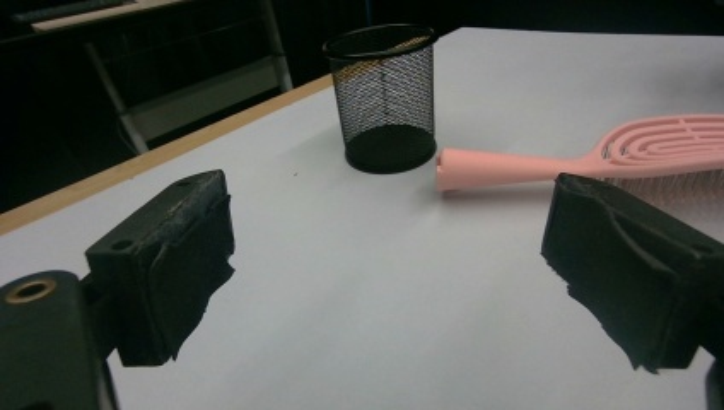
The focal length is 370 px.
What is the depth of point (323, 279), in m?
0.22
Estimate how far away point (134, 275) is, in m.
0.07
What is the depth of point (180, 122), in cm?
166.6
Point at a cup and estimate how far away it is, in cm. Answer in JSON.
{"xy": [378, 55], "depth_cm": 24.9}
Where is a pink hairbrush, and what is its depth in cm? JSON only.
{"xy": [656, 147], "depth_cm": 23.2}
